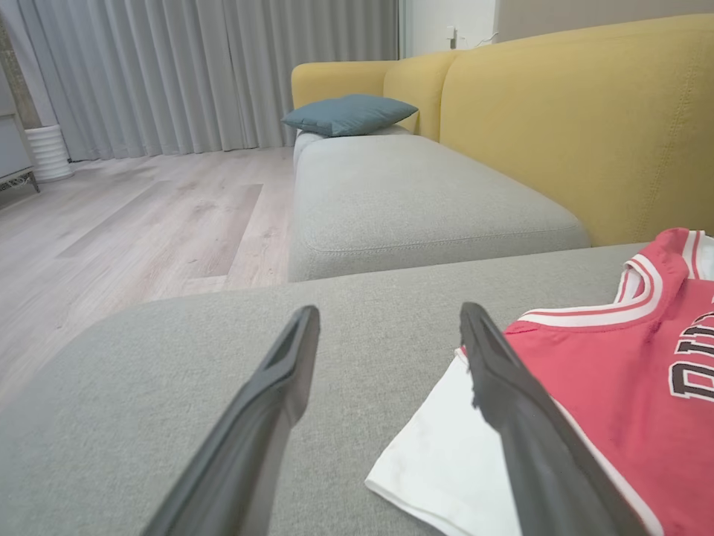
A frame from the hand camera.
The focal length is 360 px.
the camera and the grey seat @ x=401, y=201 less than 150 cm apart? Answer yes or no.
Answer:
yes
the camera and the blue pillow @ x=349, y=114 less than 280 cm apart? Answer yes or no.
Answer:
yes
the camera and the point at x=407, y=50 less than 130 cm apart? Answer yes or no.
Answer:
no
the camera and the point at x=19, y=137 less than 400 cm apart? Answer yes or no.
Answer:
yes
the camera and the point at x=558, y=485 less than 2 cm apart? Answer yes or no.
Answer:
no
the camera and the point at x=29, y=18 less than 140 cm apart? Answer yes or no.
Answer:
no
